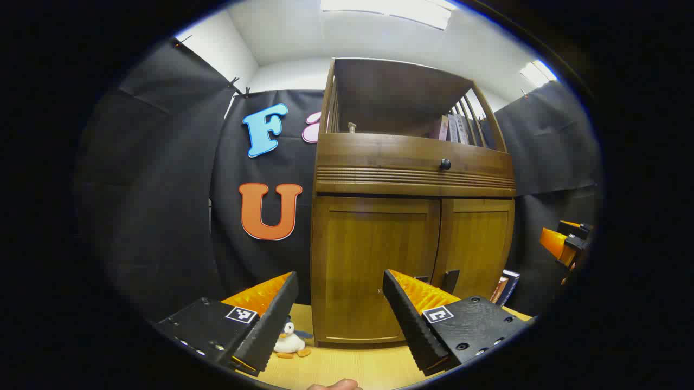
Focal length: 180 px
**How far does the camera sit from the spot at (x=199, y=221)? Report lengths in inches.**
That's 19.8 inches.

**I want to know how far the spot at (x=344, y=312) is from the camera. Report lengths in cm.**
I'd estimate 31.4 centimeters.

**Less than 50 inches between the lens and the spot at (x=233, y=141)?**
yes

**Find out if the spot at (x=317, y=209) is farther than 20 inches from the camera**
no

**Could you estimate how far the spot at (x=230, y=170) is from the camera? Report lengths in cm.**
Looks like 65.5 centimeters.

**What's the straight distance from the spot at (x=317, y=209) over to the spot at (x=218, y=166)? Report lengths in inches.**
Around 24.9 inches.

